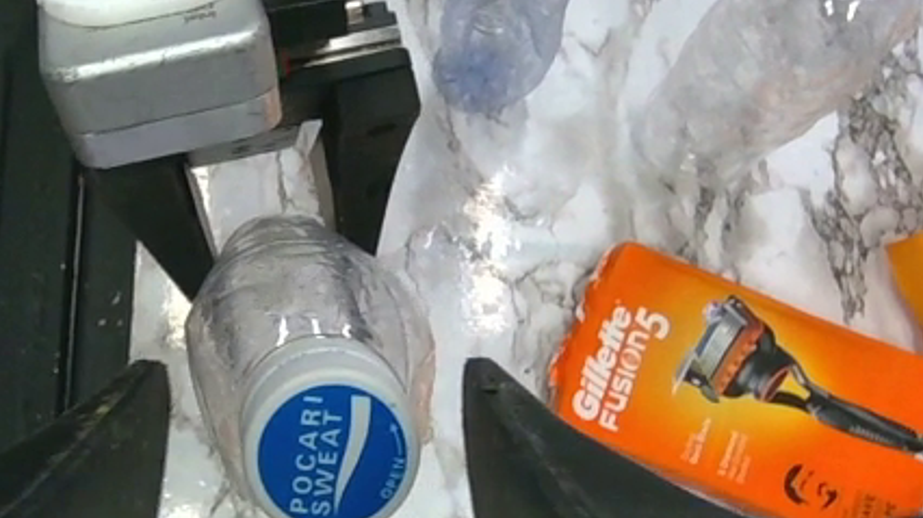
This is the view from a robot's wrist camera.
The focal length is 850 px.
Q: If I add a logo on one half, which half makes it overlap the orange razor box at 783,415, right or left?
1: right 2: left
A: 1
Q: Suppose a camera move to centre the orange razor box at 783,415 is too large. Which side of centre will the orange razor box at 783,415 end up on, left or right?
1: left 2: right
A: 1
